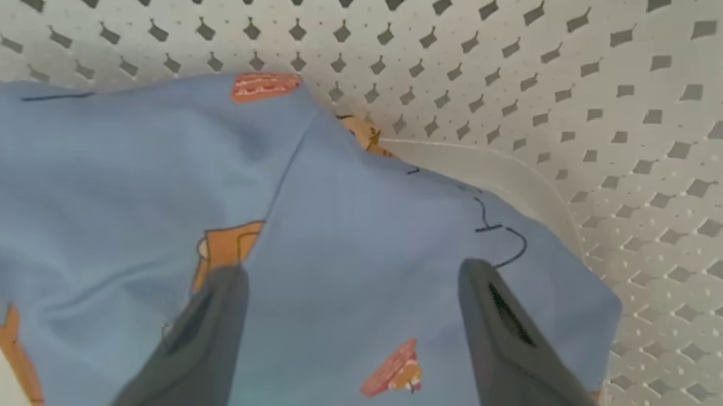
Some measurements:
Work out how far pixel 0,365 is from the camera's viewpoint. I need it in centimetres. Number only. 17.9
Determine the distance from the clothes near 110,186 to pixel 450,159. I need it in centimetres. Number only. 11.6
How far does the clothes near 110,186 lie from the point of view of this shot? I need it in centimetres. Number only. 12.0
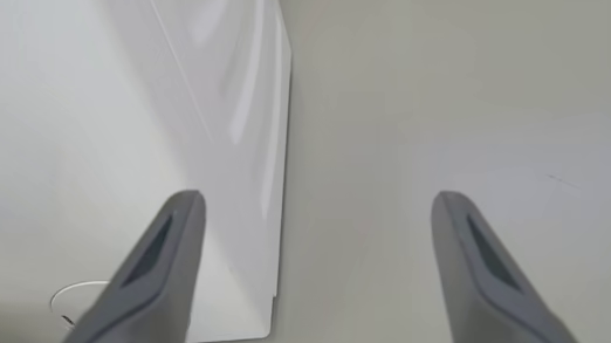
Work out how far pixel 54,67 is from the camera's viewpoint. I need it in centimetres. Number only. 27.4
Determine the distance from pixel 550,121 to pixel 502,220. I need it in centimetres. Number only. 13.5
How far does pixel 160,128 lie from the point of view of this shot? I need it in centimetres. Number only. 30.6
